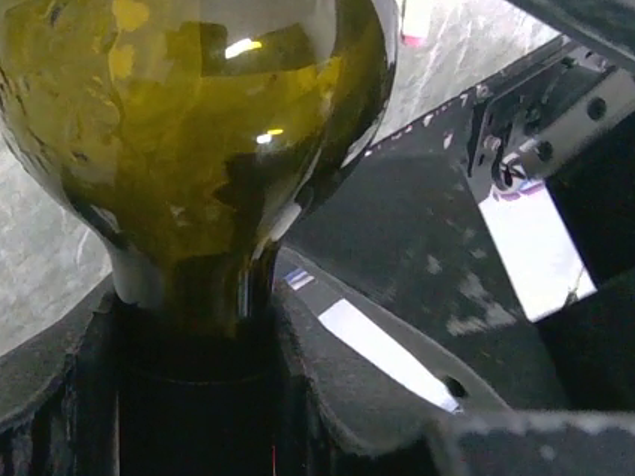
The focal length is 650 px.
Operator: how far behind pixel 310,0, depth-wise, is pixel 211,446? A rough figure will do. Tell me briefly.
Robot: 28 millimetres.
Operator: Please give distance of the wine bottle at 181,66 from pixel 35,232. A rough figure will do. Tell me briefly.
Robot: Best guess: 190 millimetres.
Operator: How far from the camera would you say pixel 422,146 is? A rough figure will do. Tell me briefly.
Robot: It's roughly 445 millimetres from the lens.
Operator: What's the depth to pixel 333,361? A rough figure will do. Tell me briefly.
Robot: About 94 millimetres.
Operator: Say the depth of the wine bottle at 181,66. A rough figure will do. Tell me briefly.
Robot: Somewhere near 85 millimetres.
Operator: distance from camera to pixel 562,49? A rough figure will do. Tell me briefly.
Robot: Its depth is about 527 millimetres.
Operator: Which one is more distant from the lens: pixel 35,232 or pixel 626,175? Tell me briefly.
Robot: Looks like pixel 35,232.
